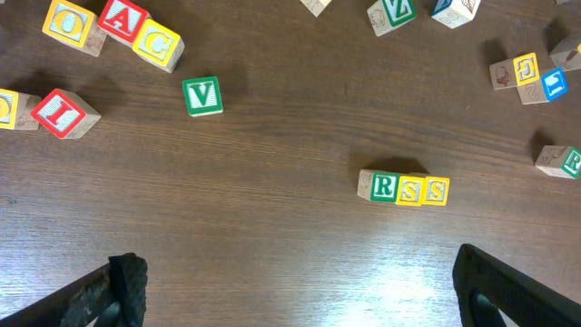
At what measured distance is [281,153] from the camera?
0.31m

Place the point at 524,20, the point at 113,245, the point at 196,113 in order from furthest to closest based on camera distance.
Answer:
the point at 524,20, the point at 113,245, the point at 196,113

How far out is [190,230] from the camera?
11.67 inches

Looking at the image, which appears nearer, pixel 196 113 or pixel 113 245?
pixel 196 113

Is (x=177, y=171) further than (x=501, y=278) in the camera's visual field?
Yes

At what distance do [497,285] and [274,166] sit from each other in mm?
247

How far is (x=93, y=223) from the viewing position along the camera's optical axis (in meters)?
0.28

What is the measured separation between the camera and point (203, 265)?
0.30 metres

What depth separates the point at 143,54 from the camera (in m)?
0.24

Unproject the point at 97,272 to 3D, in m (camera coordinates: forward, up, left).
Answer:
(0.074, -0.028, 0.049)

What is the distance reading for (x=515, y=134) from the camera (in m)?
0.36

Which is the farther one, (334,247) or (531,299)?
(334,247)

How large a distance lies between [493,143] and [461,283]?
0.34 m

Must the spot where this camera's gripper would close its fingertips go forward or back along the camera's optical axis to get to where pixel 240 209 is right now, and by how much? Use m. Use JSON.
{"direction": "forward", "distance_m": 0.209}

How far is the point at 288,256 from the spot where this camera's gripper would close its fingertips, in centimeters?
23.5

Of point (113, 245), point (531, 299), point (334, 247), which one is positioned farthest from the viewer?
point (334, 247)

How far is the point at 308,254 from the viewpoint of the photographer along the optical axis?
0.33 metres

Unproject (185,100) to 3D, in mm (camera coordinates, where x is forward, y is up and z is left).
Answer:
(284, 61, 102)

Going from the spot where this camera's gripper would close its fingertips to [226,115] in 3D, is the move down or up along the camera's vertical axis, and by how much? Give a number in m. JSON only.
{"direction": "up", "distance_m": 0.082}

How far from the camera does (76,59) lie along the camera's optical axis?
0.26 meters

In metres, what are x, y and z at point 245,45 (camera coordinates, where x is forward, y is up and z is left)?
(0.290, 0.116, 0.045)

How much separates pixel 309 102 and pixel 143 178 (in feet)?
0.59

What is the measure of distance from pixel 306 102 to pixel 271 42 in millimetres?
69

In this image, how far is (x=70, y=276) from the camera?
278 mm

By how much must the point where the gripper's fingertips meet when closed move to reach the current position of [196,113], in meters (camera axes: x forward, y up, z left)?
(0.163, 0.078, 0.082)

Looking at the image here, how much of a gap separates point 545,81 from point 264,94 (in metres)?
0.32

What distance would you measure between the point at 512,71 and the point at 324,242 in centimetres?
28.3
